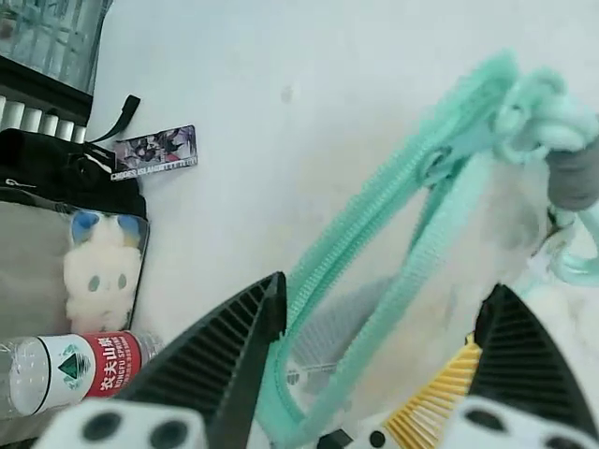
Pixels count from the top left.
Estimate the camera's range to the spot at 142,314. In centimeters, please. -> 48.2 cm
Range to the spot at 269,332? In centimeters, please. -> 12.4 cm
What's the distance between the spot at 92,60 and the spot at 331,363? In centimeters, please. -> 57.5 cm
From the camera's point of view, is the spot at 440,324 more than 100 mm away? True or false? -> true
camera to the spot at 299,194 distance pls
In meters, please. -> 0.386 m
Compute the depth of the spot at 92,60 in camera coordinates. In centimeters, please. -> 63.2 cm
